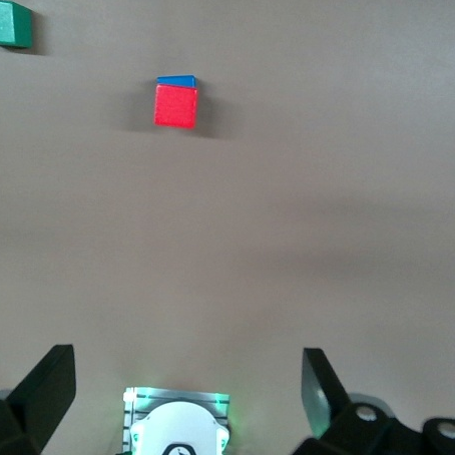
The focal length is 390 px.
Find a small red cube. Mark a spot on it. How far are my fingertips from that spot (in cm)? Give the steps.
Where the fingertips would meet: pixel (192, 357), depth ≈ 16.4 cm
Small red cube: pixel (176, 101), depth ≈ 48.2 cm
Forward = object depth - fingertip depth = 48.2 - 16.4 = 31.8 cm
Right of the fingertips ≈ -4.0 cm
Down from the fingertips ≈ -20.2 cm
Total distance = √(forward² + right² + down²) = √(31.8² + (-4.0)² + (-20.2)²) = 37.9 cm
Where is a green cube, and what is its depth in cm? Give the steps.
Position in the image: (2, 21)
Edge pixels: (0, 44), (4, 0)
Apparent size = √((4 - 0)² + (44 - 0)²) = 44 px
Real size ≈ 5.2 cm
Distance from the camera = focal length · real size / apparent size = 390 · 5.2 / 44 = 46.1 cm
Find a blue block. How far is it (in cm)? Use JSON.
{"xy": [187, 81], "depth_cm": 51.1}
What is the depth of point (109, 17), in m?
0.527
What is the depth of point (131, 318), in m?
0.672
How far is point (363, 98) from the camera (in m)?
0.570
